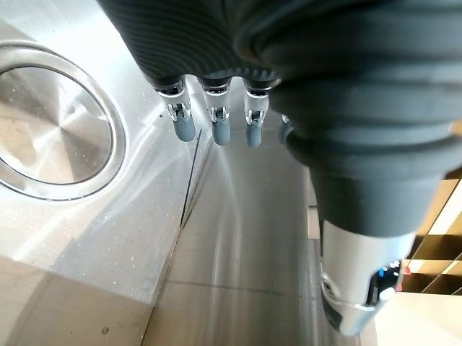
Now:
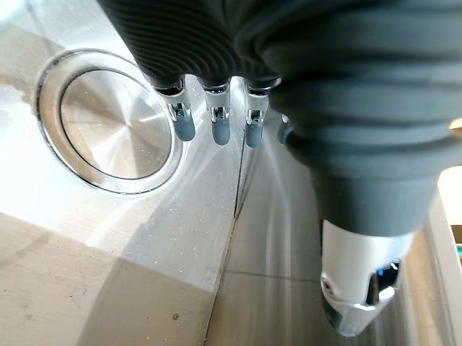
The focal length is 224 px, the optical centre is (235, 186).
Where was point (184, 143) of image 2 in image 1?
[127, 149]
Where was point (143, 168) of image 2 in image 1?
[75, 173]
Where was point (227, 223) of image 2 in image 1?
[172, 231]
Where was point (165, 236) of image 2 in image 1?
[98, 245]
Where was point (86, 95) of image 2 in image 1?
[12, 92]
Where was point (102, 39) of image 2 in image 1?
[38, 34]
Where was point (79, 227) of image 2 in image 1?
out of view
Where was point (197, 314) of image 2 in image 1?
[131, 327]
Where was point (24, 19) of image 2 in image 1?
out of view
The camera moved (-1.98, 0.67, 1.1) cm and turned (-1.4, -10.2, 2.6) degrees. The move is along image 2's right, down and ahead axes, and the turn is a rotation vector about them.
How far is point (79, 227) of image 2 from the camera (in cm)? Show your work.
In image 1: out of view, so can't triangulate
Depth ≈ 19.1 cm
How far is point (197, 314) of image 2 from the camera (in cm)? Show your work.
In image 1: (131, 327)
Lens distortion: small
Corrected for the turn = (131, 327) rotated by (1.4, 10.2, -2.6) degrees = (183, 315)
Parallax in x = 183 - 197 = -14 px
Pixels from centre = 183 - 235 = -52 px
Depth = (focal length × move right - pixels from centre × move ahead) / parallax = (224 × (-1.98) - (-52) × 1.1) / (-14) = (-443.52 - (-57.2)) / (-14) = -386.32 / (-14) = 27.6 cm
